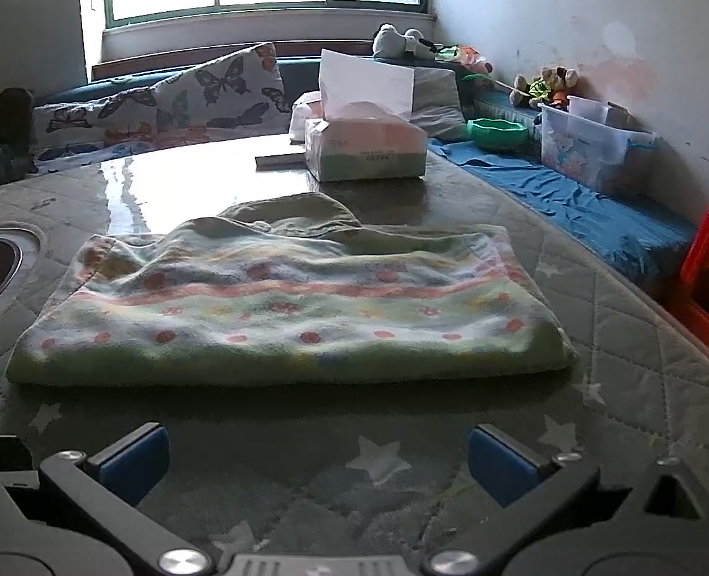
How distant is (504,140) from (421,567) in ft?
6.51

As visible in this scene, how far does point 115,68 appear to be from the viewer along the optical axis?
6.480ft

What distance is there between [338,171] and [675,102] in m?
1.56

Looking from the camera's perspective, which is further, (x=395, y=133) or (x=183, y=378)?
(x=395, y=133)

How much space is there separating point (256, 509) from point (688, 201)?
177.5cm

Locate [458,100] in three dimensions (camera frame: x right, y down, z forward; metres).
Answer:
(0.542, -0.963, 2.193)

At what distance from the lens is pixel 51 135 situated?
1625 millimetres

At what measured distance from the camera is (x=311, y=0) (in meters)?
2.60

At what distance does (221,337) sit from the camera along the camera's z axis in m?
0.23

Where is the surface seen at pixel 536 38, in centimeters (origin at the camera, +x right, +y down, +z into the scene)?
(92.2, -125.2, 193.7)

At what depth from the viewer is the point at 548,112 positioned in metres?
1.62

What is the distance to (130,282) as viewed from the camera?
10.80 inches

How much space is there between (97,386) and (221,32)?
2.80 meters

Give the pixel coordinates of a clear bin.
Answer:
(592, 147)

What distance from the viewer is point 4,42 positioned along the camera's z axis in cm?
149.9

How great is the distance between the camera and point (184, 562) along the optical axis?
52 millimetres

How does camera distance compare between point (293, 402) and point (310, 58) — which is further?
point (310, 58)

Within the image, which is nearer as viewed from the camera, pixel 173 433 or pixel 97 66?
pixel 173 433
